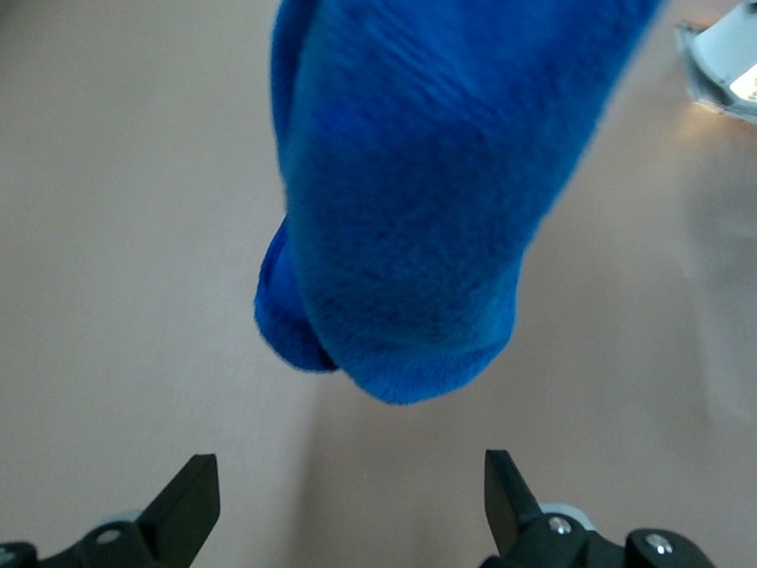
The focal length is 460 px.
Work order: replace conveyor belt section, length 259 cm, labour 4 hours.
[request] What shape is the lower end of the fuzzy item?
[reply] Its lower end is rounded.
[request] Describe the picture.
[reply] A soft, fuzzy blue object hangs into view from the top, above two black gripper fingers and against a plain greyish-beige background.
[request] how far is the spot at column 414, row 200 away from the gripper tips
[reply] 9.8 cm
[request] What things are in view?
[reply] Blue fuzzy object, black gripper fingers, light-coloured fixture, pale surface
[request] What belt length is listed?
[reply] The listed belt length is 259 cm.
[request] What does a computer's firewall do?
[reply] Filters network traffic
